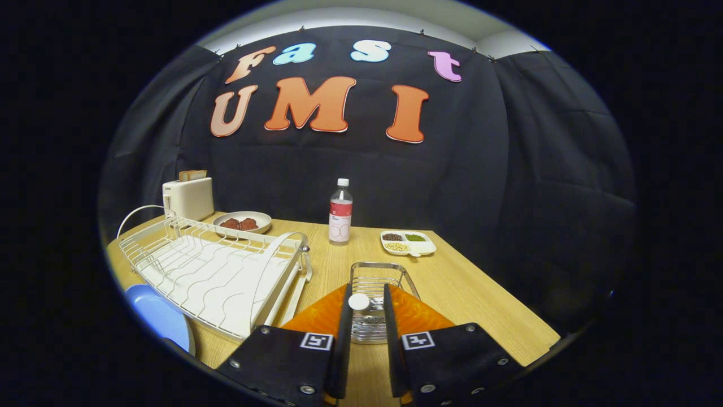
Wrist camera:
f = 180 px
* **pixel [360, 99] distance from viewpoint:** 23.9 in.
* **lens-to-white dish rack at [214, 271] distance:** 9.8 in.
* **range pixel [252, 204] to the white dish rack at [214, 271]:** 19.5 in.
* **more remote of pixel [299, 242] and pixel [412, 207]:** Pixel [412, 207].
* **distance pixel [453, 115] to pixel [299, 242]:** 32.2 in.
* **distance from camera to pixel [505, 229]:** 25.7 in.
